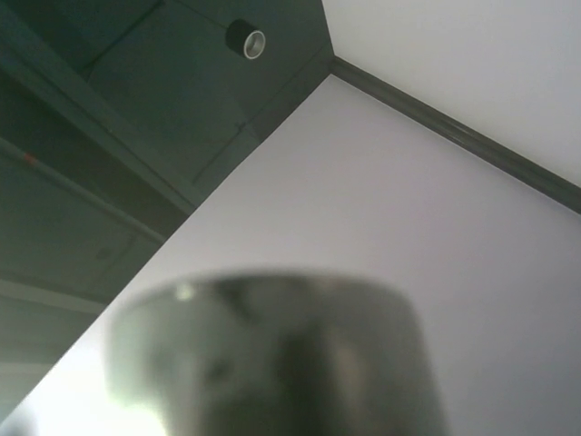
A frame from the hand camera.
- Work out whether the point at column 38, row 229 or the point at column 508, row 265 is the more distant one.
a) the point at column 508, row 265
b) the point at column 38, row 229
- b
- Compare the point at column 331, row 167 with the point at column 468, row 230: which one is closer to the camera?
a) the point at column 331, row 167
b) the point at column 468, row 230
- b
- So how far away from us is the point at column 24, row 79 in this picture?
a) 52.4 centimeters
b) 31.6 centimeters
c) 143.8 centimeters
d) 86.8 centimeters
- c
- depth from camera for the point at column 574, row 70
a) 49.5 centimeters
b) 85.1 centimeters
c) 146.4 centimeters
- a
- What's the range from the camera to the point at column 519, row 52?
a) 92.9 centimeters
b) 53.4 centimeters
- b
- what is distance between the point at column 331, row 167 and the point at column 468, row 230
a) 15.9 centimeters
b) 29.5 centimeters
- b
